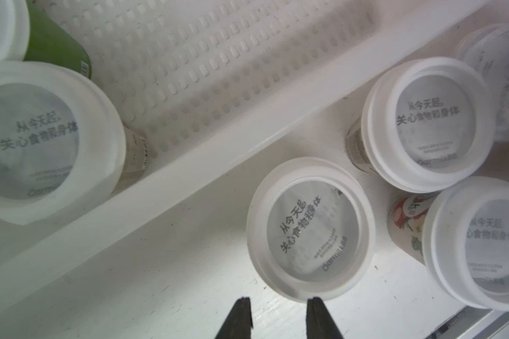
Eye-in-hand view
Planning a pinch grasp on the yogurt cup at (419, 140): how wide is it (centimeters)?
About 7.0 centimetres, judging by the image.
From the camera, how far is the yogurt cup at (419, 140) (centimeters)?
That's 13.2 centimetres.
